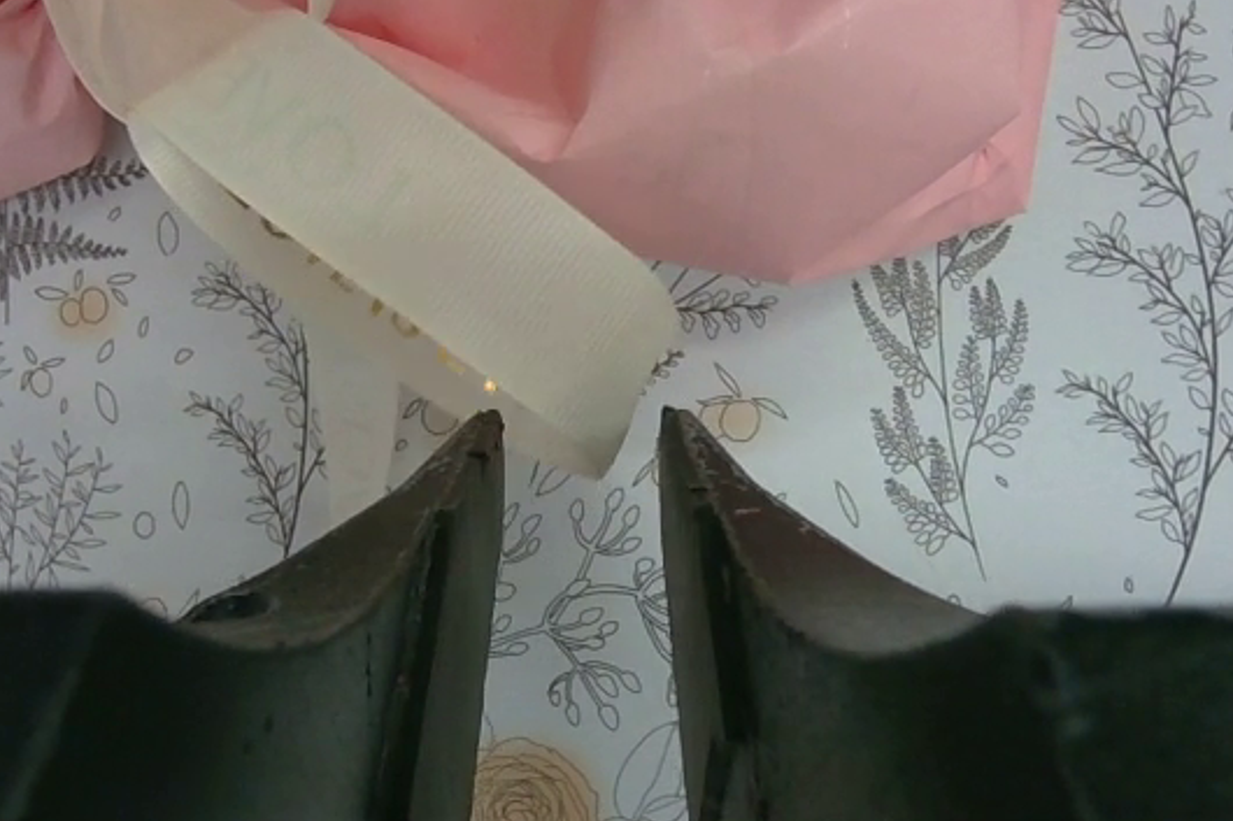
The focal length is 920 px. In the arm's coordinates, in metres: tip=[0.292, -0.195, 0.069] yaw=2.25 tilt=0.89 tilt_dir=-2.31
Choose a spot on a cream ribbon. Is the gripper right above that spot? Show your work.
Cream ribbon: at (433, 270)
Spot straight below the gripper: (578, 439)
Gap right in the picture ≈ -0.014 m
Gap up in the picture ≈ 0.026 m
Picture right, in the arm's axes = (cos(yaw), sin(yaw)) = (cos(2.25), sin(2.25)) = (-0.628, 0.778)
Picture up, in the arm's axes = (-sin(yaw), cos(yaw)) = (-0.778, -0.628)
Move = gap right * picture right + gap up * picture up = -0.014 * (-0.628, 0.778) + 0.026 * (-0.778, -0.628) = (-0.011, -0.027) m
Goal = tip + move = (0.292, -0.195) + (-0.011, -0.027) = (0.281, -0.222) m
Length of the move = sqrt((-0.011)^2 + (-0.027)^2) = 0.029 m
Lined up (within 0.02 m)? 0.029 >= 0.02, so no
